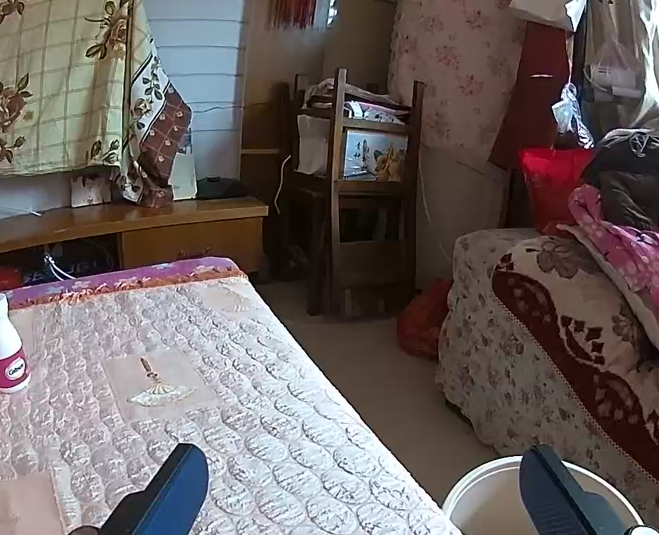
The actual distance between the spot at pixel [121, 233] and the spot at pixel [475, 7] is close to 1.59m.
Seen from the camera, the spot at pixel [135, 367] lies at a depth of 0.46m.
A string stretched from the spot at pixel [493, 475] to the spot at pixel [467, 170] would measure 1.41m.
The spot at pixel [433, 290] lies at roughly 1.45m from the camera.
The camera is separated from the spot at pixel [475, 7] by 1.45m.
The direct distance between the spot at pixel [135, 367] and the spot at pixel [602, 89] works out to 1.61m.
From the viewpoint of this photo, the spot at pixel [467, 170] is 1.65m away.
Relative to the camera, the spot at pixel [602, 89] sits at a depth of 1.22m.
